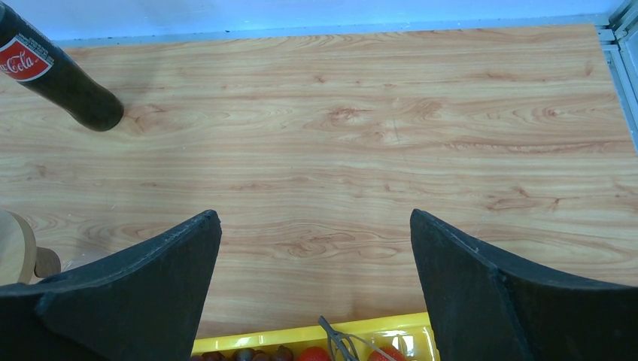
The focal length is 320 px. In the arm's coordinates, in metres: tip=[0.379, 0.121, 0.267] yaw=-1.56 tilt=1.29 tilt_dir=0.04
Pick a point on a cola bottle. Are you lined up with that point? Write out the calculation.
Cola bottle: pixel (36, 63)
Going straight down, the gripper lands at: (336, 279)
Error right in the image: about -0.331 m
Error up in the image: about 0.225 m
Image right, in the arm's axes = (cos(yaw), sin(yaw)) = (cos(-1.56), sin(-1.56)) = (0.011, -1.000)
Image up, in the arm's axes = (-sin(yaw), cos(yaw)) = (1.000, 0.011)
Move = error right * image right + error up * image up = -0.331 * (0.011, -1.000) + 0.225 * (1.000, 0.011) = (0.221, 0.333) m
New position = tip + move = (0.379, 0.121) + (0.221, 0.333) = (0.600, 0.454) m
Distance to move = sqrt(0.221^2 + 0.333^2) = 0.400 m
Lined up (within 0.02 m)? 0.400 >= 0.02, so no
